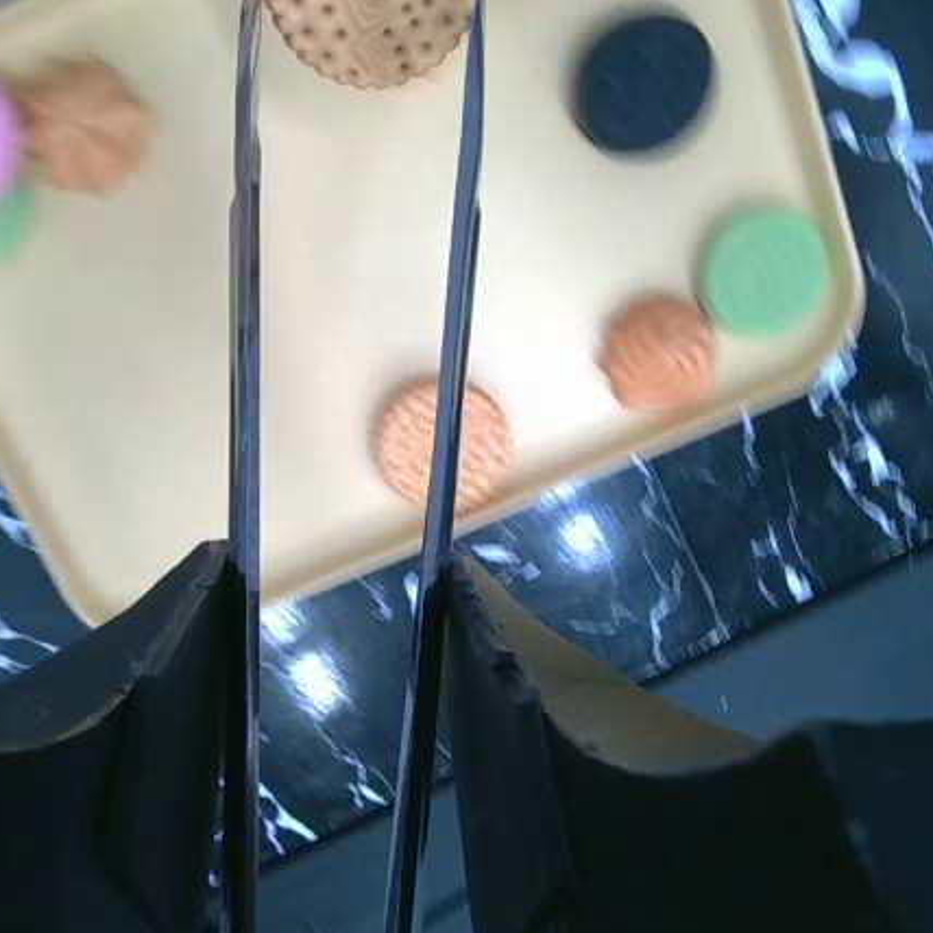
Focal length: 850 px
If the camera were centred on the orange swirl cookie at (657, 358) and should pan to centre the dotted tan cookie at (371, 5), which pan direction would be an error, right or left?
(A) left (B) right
B
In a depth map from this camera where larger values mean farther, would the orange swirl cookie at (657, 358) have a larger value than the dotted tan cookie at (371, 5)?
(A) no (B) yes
B
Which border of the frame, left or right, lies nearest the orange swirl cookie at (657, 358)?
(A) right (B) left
A
